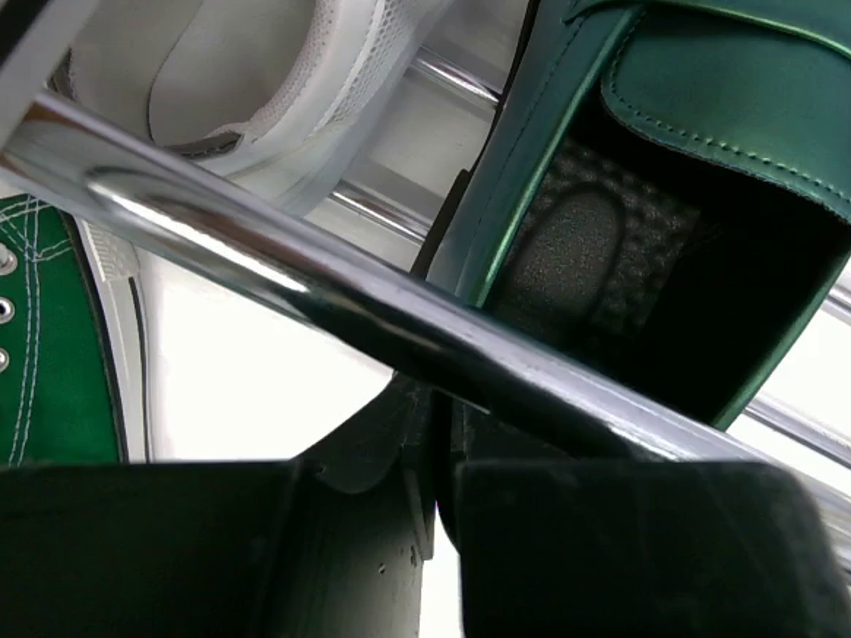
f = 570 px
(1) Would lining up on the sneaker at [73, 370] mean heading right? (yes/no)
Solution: No.
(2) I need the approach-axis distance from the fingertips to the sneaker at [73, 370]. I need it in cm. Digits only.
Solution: 3.0
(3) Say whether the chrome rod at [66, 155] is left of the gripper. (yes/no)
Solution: Yes.
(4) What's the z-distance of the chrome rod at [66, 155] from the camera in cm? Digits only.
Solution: 5.3
